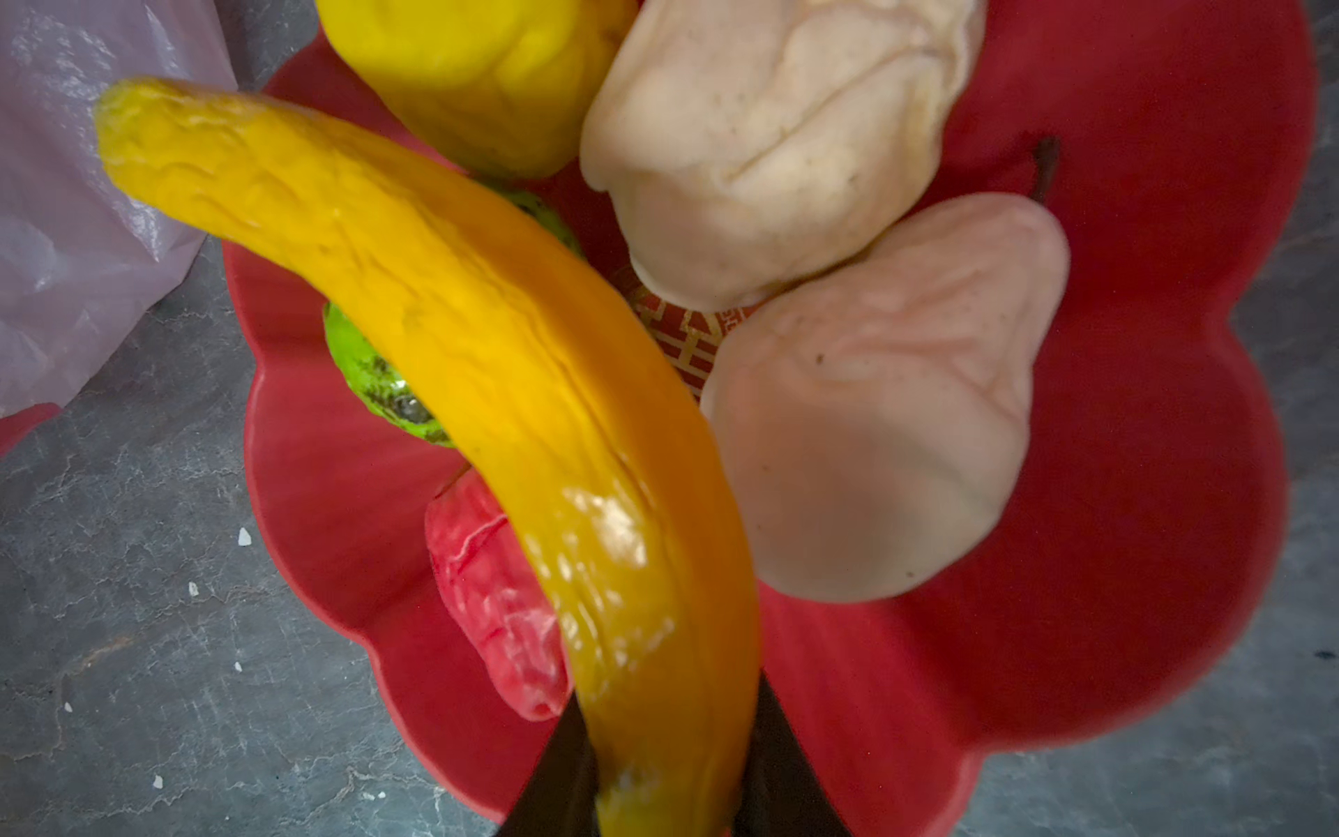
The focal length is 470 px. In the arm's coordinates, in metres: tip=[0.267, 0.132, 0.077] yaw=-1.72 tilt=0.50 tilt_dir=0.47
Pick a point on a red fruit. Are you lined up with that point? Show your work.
Red fruit: at (490, 591)
Where the gripper would land: (662, 679)
Gap right in the image: about -0.046 m
Gap up in the image: about 0.008 m
Image right, in the arm's axes = (cos(yaw), sin(yaw)) = (cos(-1.72), sin(-1.72)) = (-0.149, -0.989)
Image up, in the arm's axes = (-sin(yaw), cos(yaw)) = (0.989, -0.149)
Move = gap right * image right + gap up * image up = -0.046 * (-0.149, -0.989) + 0.008 * (0.989, -0.149) = (0.015, 0.044) m
New position = tip + move = (0.267, 0.132) + (0.015, 0.044) = (0.282, 0.176) m
Distance to move = sqrt(0.015^2 + 0.044^2) = 0.046 m
Lined up (within 0.02 m)? 0.046 >= 0.02, so no
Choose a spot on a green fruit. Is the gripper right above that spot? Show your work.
Green fruit: at (374, 379)
Where the gripper would land: (662, 679)
Gap right in the image: about -0.078 m
Gap up in the image: about 0.056 m
Image right, in the arm's axes = (cos(yaw), sin(yaw)) = (cos(-1.72), sin(-1.72)) = (-0.149, -0.989)
Image up, in the arm's axes = (-sin(yaw), cos(yaw)) = (0.989, -0.149)
Move = gap right * image right + gap up * image up = -0.078 * (-0.149, -0.989) + 0.056 * (0.989, -0.149) = (0.067, 0.069) m
New position = tip + move = (0.267, 0.132) + (0.067, 0.069) = (0.334, 0.201) m
Distance to move = sqrt(0.067^2 + 0.069^2) = 0.096 m
Lined up (within 0.02 m)? 0.096 >= 0.02, so no
